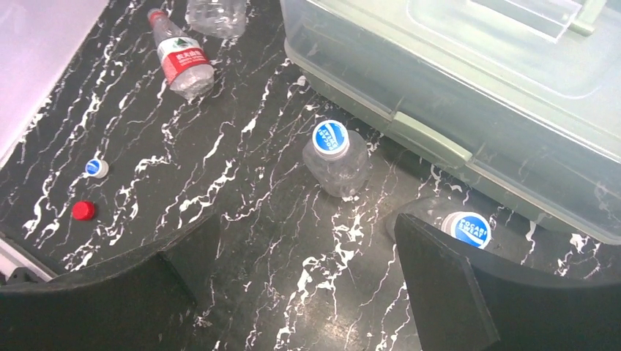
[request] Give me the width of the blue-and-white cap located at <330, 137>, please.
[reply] The blue-and-white cap located at <330, 137> is approximately 3.0 cm in width.
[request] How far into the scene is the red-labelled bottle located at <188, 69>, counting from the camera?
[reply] The red-labelled bottle located at <188, 69> is at a depth of 49.1 cm.
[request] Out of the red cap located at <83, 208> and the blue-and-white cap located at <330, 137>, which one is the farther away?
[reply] Of the pair the red cap located at <83, 208> and the blue-and-white cap located at <330, 137>, the one farther out is the red cap.
